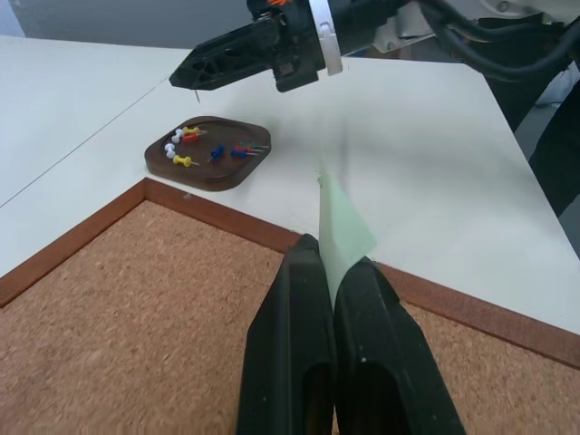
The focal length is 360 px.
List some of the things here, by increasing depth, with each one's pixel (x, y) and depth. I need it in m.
cork board: [145, 325]; 0.170 m
dark brown wooden tray: [228, 172]; 0.272 m
push pin: [217, 153]; 0.287 m
push pin: [241, 153]; 0.289 m
push pin: [169, 148]; 0.294 m

